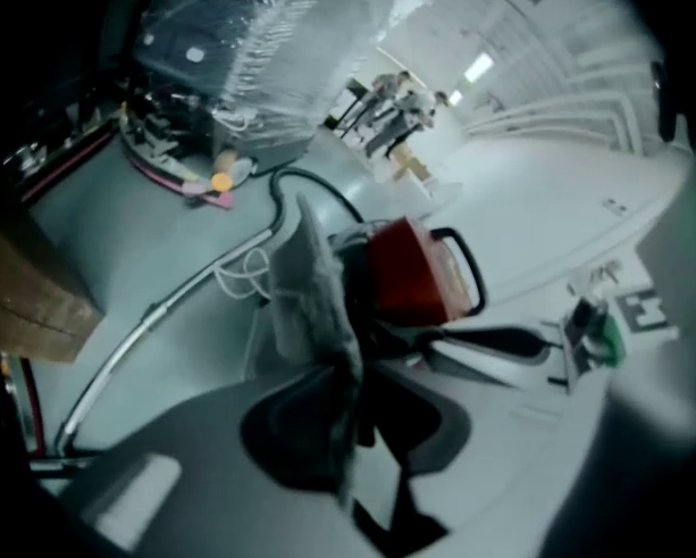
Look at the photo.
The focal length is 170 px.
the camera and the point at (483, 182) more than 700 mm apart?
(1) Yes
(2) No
(1) Yes
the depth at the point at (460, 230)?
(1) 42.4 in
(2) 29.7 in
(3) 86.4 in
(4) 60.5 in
(4) 60.5 in
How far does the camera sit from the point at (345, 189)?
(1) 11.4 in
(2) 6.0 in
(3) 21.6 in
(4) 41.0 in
(4) 41.0 in
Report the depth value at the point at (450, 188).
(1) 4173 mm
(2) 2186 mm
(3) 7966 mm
(2) 2186 mm
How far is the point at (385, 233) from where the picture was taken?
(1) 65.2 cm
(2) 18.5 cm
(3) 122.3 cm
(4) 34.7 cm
(2) 18.5 cm
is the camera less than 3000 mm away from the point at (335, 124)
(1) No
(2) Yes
(2) Yes
